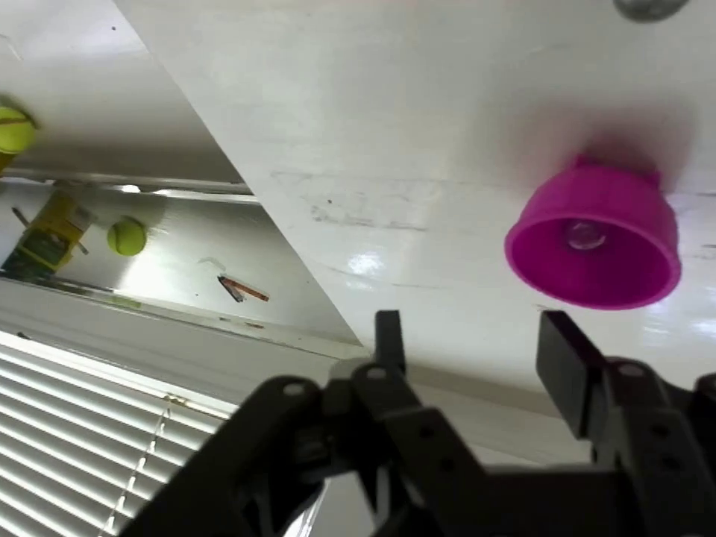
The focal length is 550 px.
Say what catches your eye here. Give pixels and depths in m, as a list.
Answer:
- pink bowl (597,258): 0.224 m

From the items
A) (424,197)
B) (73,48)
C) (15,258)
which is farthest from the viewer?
(15,258)

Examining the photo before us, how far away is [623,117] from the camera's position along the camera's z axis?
17.4cm

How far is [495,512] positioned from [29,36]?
73.7 cm

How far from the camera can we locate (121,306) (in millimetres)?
631

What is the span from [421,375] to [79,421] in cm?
36.9

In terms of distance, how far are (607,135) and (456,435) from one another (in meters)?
0.132

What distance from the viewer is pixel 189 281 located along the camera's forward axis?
42.75 inches

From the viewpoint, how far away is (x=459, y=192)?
0.238 metres

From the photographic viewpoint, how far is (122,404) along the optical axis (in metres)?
0.567

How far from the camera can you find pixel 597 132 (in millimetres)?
183

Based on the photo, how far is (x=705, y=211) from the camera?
0.194 meters

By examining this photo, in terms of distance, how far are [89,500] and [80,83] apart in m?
0.468

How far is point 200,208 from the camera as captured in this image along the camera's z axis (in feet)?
2.583

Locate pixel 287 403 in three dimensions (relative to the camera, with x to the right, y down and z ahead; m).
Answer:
(-0.014, 0.027, 0.112)

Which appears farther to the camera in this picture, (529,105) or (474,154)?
(474,154)

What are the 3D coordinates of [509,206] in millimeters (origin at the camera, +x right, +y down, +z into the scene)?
(65, -27, 233)

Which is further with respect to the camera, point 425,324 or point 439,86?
point 425,324
